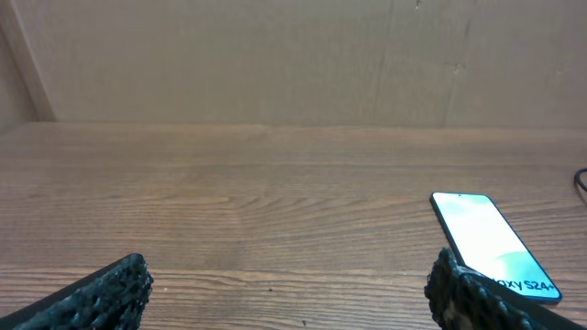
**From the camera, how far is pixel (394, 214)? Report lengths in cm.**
37.8 cm

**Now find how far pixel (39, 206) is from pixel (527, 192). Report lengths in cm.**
66.5 cm

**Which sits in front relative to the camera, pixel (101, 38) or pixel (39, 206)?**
pixel (39, 206)

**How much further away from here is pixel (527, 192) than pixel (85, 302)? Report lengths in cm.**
35.0 cm

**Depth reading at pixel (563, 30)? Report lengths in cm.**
53.4 cm

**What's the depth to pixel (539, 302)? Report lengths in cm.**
26.6 cm

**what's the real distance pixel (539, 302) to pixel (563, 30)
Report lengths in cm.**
52.7 cm

